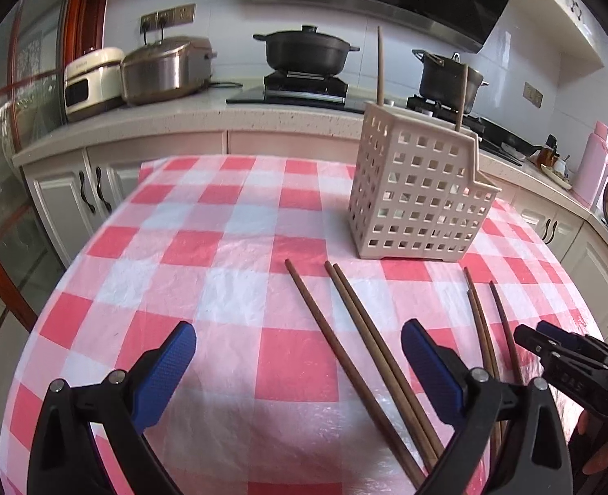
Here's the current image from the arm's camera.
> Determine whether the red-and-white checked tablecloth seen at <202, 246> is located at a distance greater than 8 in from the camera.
yes
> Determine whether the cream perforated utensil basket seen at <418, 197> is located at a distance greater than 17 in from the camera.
no
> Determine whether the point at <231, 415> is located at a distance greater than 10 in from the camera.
no
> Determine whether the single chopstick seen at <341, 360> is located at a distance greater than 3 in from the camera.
yes
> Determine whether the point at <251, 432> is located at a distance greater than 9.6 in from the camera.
no
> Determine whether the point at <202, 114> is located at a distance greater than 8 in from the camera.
yes
